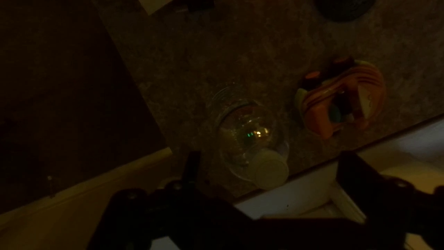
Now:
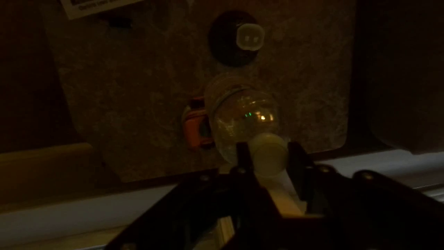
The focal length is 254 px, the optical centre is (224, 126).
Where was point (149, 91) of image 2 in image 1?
[248, 83]
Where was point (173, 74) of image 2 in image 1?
[274, 53]
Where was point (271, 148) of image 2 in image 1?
moved
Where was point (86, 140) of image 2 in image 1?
[186, 161]
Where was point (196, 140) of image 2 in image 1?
[328, 129]
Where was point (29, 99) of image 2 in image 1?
[85, 125]
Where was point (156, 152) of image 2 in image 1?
hidden
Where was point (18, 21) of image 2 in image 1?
[52, 48]
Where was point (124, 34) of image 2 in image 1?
[206, 18]
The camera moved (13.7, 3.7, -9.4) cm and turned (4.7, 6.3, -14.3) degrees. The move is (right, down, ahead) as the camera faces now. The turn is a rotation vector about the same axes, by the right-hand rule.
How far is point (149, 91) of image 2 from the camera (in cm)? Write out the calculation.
In image 1: (248, 83)
Lens distortion: small
Without the rotation = (248, 83) rotated by (-4.7, -6.3, 14.3) degrees = (227, 108)
Shift in x = 227 − 149 = 78 px
Pixels from centre = 227 − 224 = 3 px
Depth = (focal length × move right − pixels from centre × move ahead) ÷ shift = (254 × 13.7 − 3 × (-9.4)) ÷ 78 = (3479.8 − (-28.2)) ÷ 78 = 3508 ÷ 78 = 45.0 cm
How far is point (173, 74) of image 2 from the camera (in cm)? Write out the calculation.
In image 1: (274, 53)
Lens distortion: small
Without the rotation = (274, 53) rotated by (-4.7, -6.3, 14.3) degrees = (258, 87)
Shift in x = 258 − 173 = 85 px
Pixels from centre = 258 − 224 = 34 px
Depth = (focal length × move right − pixels from centre × move ahead) ÷ shift = (254 × 13.7 − 34 × (-9.4)) ÷ 85 = (3479.8 − (-319.6)) ÷ 85 = 3799.4 ÷ 85 = 44.7 cm
